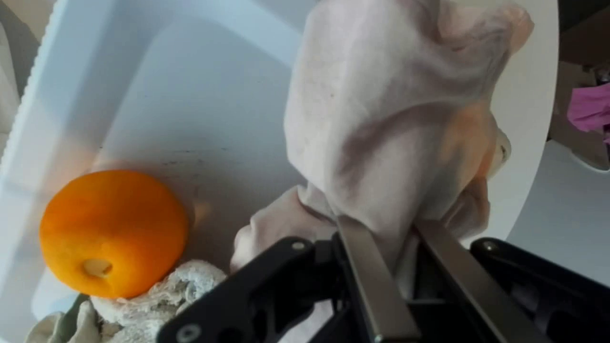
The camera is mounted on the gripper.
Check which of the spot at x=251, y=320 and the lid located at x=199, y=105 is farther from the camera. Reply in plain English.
The lid located at x=199, y=105.

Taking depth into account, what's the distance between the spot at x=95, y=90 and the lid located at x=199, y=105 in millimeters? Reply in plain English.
Roughly 54 mm.

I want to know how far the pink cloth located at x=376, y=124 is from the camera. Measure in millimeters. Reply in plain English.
Approximately 113 mm.

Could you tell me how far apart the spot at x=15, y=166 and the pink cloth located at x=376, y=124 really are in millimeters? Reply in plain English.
About 208 mm apart.

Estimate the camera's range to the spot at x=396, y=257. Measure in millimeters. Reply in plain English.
It's 126 mm away.

